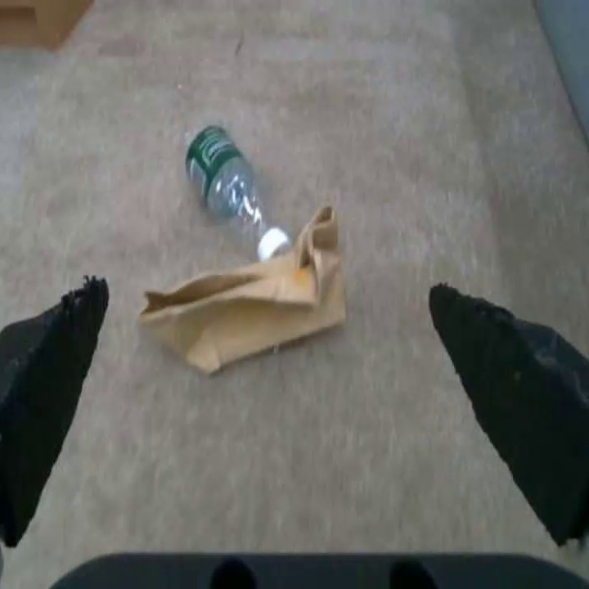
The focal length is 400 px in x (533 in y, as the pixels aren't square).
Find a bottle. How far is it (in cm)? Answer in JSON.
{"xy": [222, 174], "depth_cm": 41.1}
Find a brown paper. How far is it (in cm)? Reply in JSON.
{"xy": [218, 320], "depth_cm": 34.3}
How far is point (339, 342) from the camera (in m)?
0.362
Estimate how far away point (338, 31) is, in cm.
64.9
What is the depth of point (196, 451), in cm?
32.6
